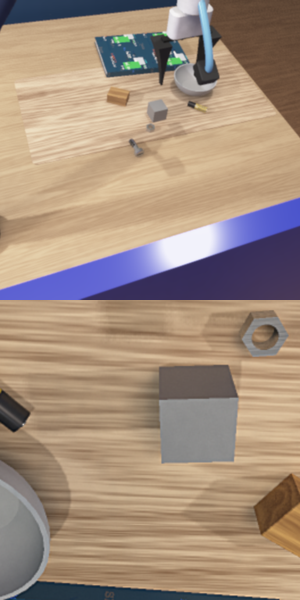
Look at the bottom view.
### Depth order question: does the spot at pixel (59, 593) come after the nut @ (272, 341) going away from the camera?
yes

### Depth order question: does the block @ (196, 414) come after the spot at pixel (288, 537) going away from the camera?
no

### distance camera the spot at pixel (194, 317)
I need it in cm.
about 21.7 cm

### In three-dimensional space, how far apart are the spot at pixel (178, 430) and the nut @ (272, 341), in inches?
about 2.5 in

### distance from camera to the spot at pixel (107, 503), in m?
about 0.287 m

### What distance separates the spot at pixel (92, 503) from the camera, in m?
about 0.287 m

